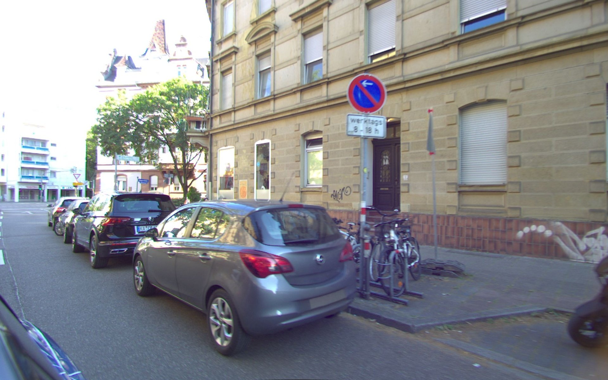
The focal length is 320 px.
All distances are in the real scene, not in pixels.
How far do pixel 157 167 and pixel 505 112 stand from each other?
44553 millimetres

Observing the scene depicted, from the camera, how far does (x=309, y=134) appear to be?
12.2 meters

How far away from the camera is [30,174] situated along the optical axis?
6216cm

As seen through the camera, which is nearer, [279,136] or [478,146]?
[478,146]

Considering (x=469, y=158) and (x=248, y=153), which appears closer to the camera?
(x=469, y=158)

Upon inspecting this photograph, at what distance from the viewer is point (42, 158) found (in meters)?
63.6

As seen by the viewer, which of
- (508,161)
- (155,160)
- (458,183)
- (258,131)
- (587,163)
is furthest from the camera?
(155,160)

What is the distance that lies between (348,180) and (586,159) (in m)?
5.95

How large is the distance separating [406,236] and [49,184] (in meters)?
77.8

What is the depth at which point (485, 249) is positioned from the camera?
7616 millimetres

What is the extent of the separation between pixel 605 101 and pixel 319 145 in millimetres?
7700

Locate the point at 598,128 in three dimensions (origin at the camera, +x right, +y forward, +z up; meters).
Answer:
(6.08, 6.42, 1.19)

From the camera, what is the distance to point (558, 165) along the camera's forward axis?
22.5ft

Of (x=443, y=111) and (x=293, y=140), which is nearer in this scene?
(x=443, y=111)

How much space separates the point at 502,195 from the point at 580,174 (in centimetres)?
149

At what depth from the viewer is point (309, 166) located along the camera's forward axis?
40.1 ft

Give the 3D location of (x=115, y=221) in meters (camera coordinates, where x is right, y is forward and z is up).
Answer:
(-3.75, 6.45, -0.65)

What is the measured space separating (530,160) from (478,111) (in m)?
1.75

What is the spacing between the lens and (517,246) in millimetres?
7175

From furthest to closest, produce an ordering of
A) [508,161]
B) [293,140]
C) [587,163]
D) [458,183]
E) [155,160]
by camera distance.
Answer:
[155,160] > [293,140] > [458,183] > [508,161] > [587,163]

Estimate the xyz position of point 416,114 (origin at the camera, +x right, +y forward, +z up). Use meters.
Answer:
(3.29, 8.84, 2.03)

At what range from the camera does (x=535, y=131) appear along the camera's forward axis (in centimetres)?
713

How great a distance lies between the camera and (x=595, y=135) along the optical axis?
21.2 ft
